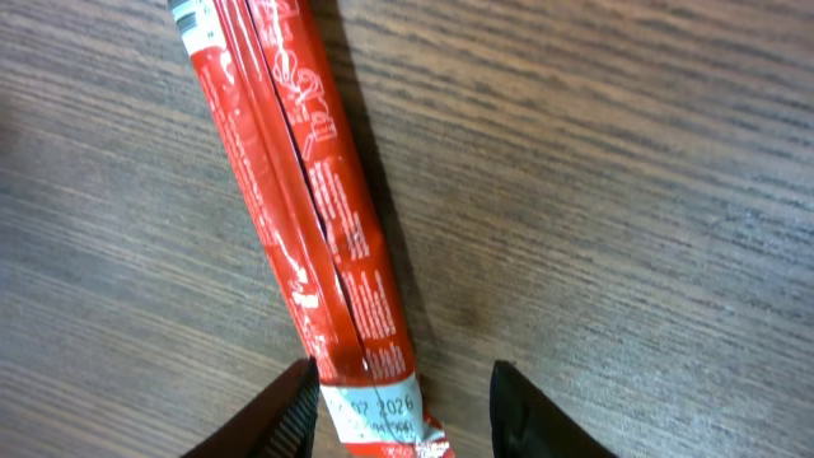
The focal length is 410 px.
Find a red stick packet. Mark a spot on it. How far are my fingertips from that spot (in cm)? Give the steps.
Where the fingertips would meet: at (402, 379), depth ≈ 9.5 cm
Red stick packet: at (252, 43), depth ≈ 7.9 cm
Forward = object depth - fingertip depth = 7.9 - 9.5 = -1.6 cm
Right of the fingertips ≈ -2.9 cm
Down from the fingertips ≈ -7.0 cm
Total distance = √(forward² + right² + down²) = √((-1.6)² + (-2.9)² + (-7.0)²) = 7.7 cm
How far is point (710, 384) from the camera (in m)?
0.097
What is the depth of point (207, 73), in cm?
8.3
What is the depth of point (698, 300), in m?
0.090
